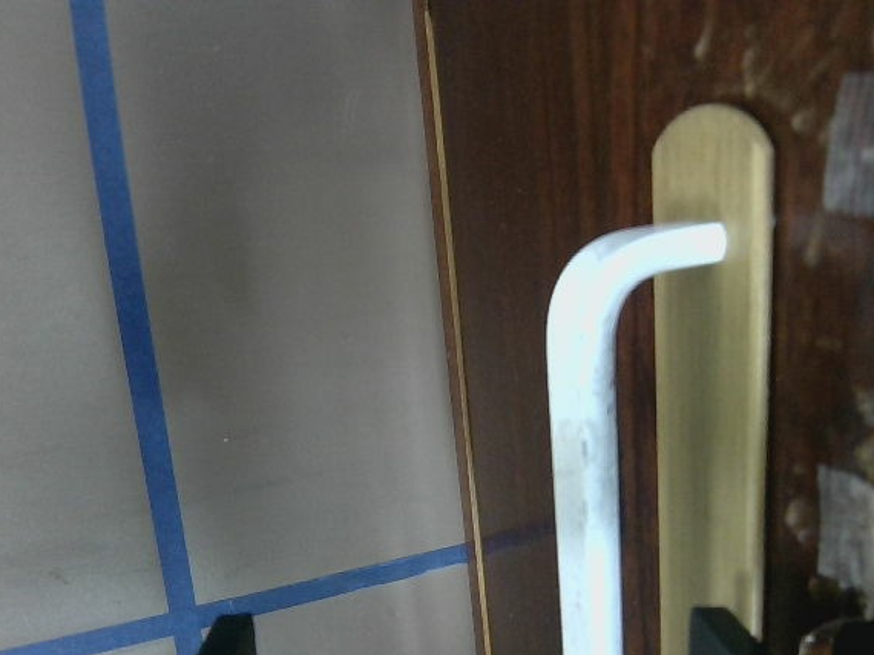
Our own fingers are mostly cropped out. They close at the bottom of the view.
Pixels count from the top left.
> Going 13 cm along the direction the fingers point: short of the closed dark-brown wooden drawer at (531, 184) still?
no
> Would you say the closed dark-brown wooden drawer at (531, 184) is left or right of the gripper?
Confirmed: right.
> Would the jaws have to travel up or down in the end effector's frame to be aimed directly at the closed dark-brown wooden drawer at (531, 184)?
It's up.
